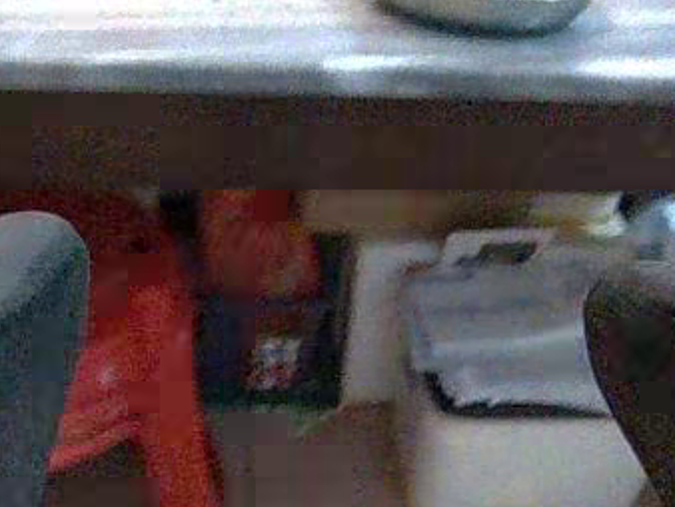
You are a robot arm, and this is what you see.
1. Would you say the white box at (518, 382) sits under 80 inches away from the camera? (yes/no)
yes
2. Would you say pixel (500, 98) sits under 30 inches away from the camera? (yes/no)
yes
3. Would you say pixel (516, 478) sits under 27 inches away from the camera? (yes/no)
no
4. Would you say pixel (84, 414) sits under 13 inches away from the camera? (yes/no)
no
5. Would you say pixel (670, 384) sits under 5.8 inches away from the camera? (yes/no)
yes
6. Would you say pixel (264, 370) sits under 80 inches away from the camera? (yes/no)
yes
